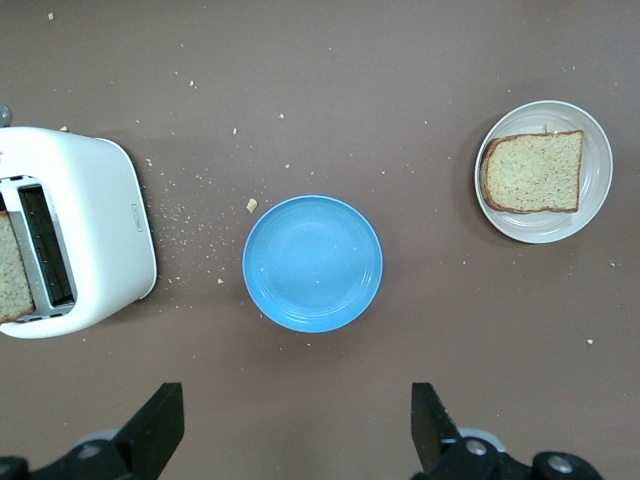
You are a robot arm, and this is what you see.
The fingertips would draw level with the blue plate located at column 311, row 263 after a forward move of forty-one centimetres.
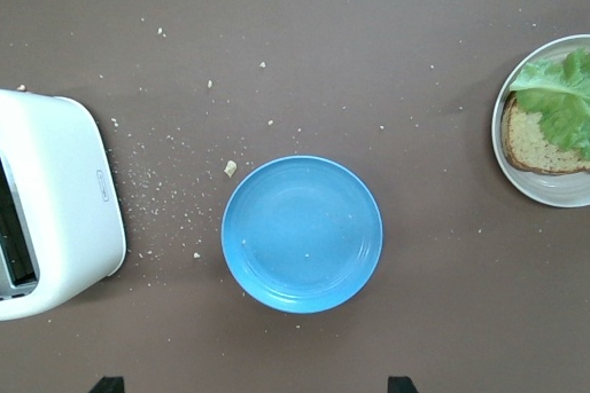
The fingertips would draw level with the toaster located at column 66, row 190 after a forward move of twenty-nine centimetres.
